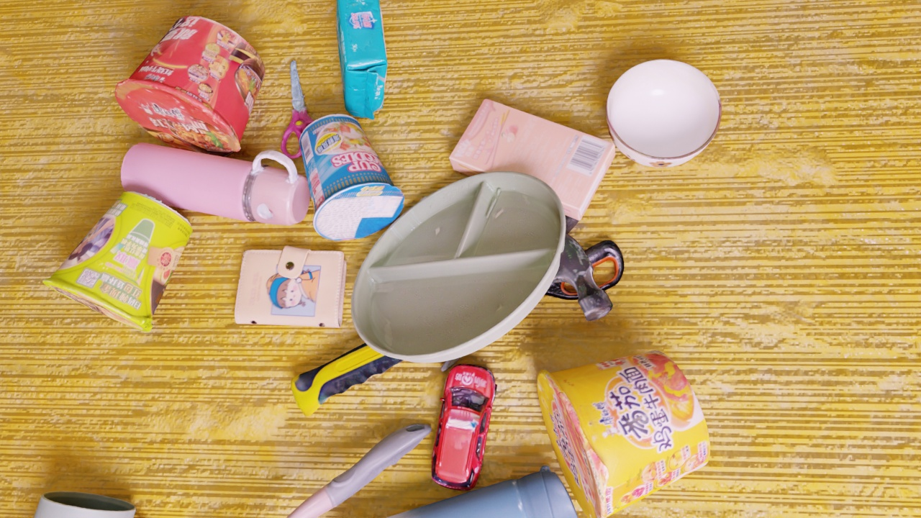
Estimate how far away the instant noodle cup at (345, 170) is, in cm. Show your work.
Opposite edges: (341, 114), (363, 237)
True size ≈ 13.4 cm
Size in the image = √((363 - 341)² + (237 - 114)²) = 125 px
Focal length ≈ 660 px
Depth = focal length × true size / size in the image = 660 × 13.4 / 125 = 70.8 cm
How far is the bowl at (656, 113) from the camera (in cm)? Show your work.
Opposite edges: (606, 113), (721, 113)
True size ≈ 12.1 cm
Size in the image = 721 - 606 = 115 px
Depth = focal length × true size / size in the image = 660 × 12.1 / 115 = 69.4 cm
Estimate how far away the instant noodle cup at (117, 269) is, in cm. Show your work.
Opposite edges: (151, 197), (94, 311)
True size ≈ 13.5 cm
Size in the image = √((151 - 94)² + (311 - 197)²) = 127 px
Depth = focal length × true size / size in the image = 660 × 13.5 / 127 = 70.2 cm
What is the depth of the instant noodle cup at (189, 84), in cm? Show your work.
Opposite edges: (116, 85), (245, 128)
True size ≈ 15.1 cm
Size in the image = √((245 - 116)² + (128 - 85)²) = 136 px
Depth = focal length × true size / size in the image = 660 × 15.1 / 136 = 73.3 cm
